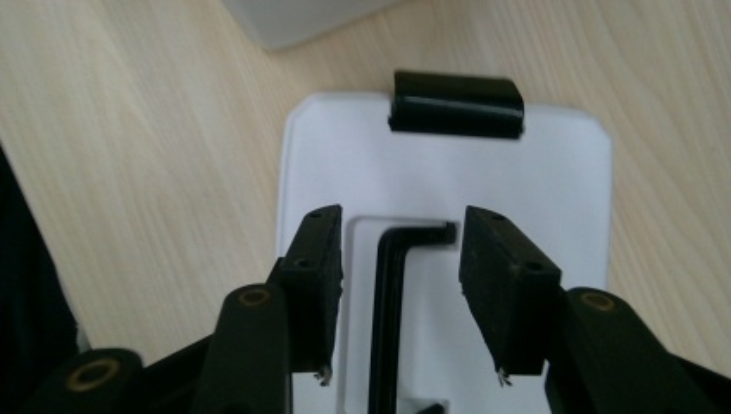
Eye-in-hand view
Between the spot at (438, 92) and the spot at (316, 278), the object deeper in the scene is the spot at (438, 92).
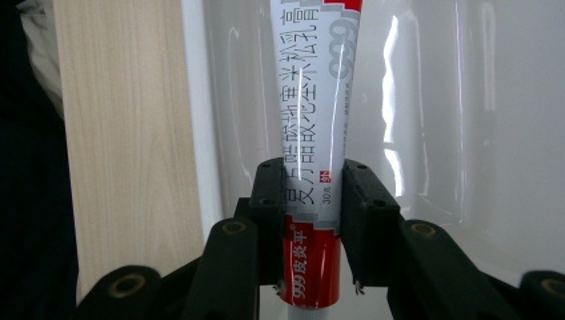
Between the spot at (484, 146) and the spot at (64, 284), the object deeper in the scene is the spot at (64, 284).
